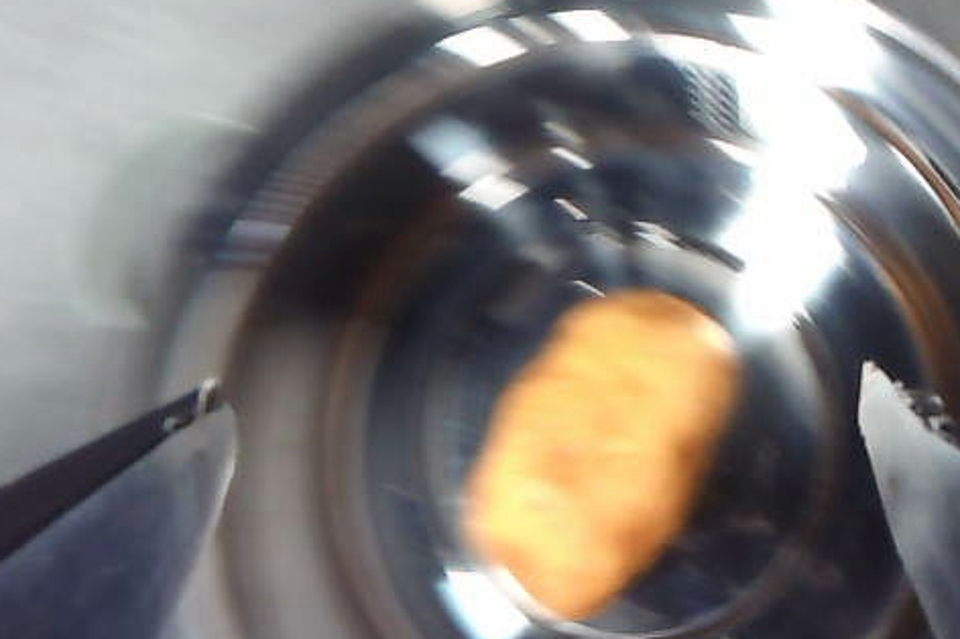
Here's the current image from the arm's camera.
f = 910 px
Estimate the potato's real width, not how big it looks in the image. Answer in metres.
0.059 m
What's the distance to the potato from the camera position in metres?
0.237 m
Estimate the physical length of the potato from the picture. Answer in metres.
0.091 m
